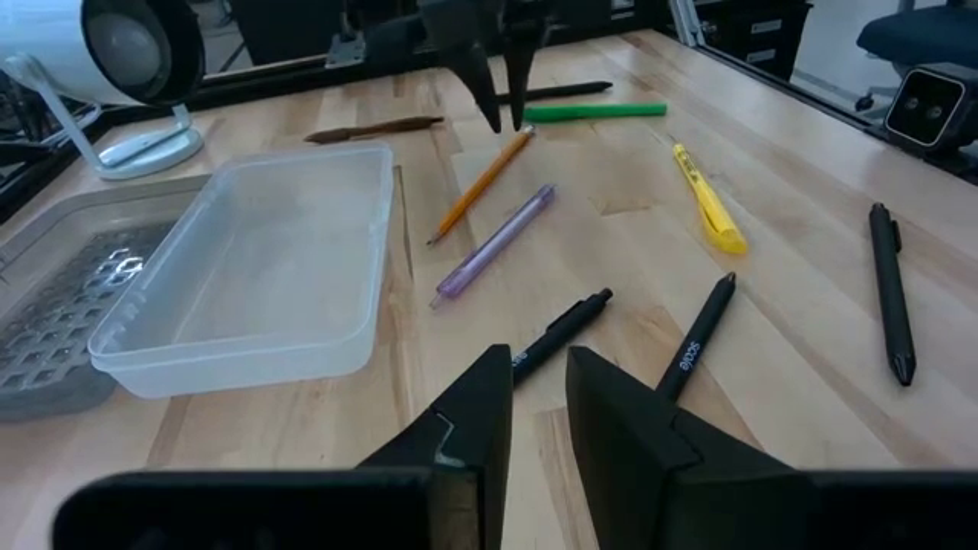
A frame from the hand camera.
> What translation of the gripper, in its own frame, lands the fingertips on the green pen at (555, 113)? Roughly is fine. Write numbers in words.
right by five centimetres, up by four centimetres and forward by forty-two centimetres
> Need the left-right offset of the yellow marker wrt the fingertips. Roughly is fine. Write numbers in words.
right by thirteen centimetres
> Are the gripper and the orange pencil aligned to within 5 centimetres?
yep
